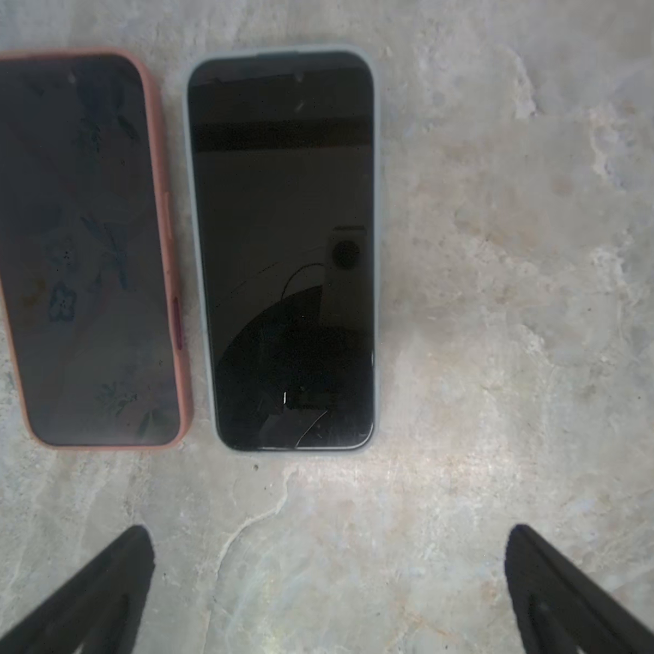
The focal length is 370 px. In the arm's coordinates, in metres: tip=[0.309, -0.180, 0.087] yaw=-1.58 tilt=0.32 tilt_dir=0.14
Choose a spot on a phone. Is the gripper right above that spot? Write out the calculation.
Phone: at (280, 110)
Where the gripper would land: (330, 436)
Offset right in the image ≈ -0.018 m
Offset up in the image ≈ 0.122 m
Image right, in the arm's axes = (cos(yaw), sin(yaw)) = (cos(-1.58), sin(-1.58)) = (-0.009, -1.000)
Image up, in the arm's axes = (-sin(yaw), cos(yaw)) = (1.000, -0.009)
Move = offset right · image right + offset up · image up = -0.018 · (-0.009, -1.000) + 0.122 · (1.000, -0.009) = (0.122, 0.017) m
New position = tip + move = (0.309, -0.180) + (0.122, 0.017) = (0.431, -0.163) m
Length of the move = √(0.122² + 0.017²) = 0.123 m
Lined up (within 0.02 m)? 0.123 ≥ 0.02, so no
